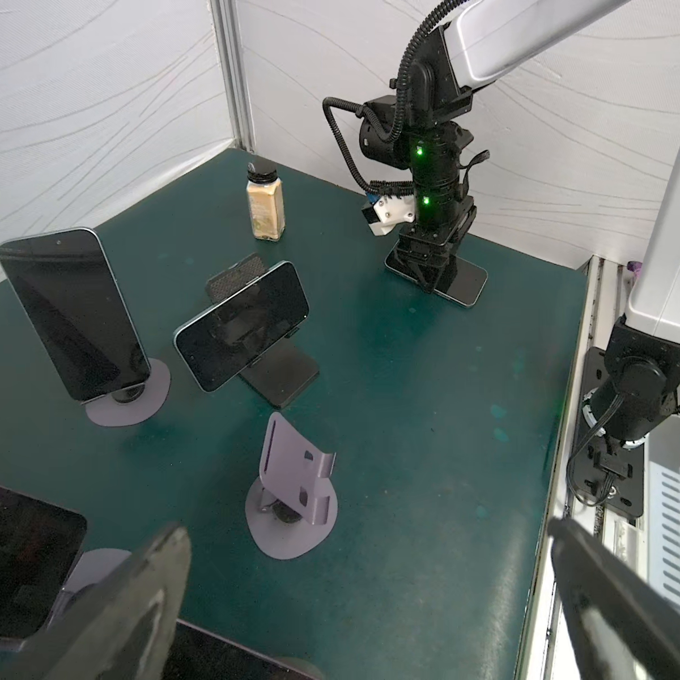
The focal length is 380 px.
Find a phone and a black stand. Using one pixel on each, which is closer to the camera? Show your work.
Phone: at (55, 265), depth ≈ 31.6 cm
Black stand: at (282, 372), depth ≈ 45.0 cm
Comparison: 31.6 < 45.0
Answer: phone
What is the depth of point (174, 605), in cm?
8.7
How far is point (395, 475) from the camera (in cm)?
39.1
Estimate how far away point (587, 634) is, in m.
0.082
